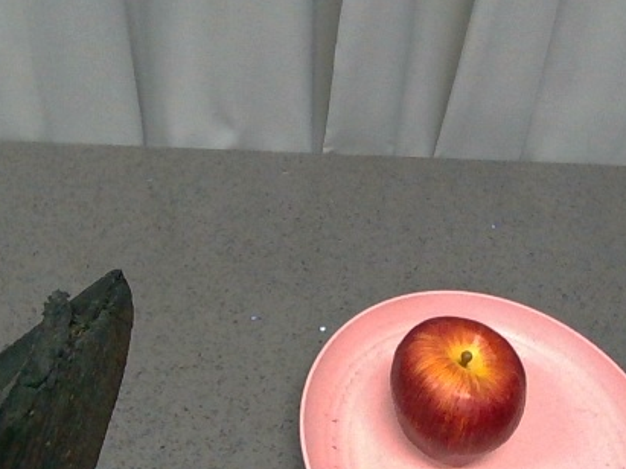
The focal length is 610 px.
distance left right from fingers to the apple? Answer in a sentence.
Seen from the wrist camera, the apple is offset from the fingertips by 0.066 m to the right.
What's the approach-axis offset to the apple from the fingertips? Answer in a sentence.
The axial distance from the jaws to the apple is 0.161 m.
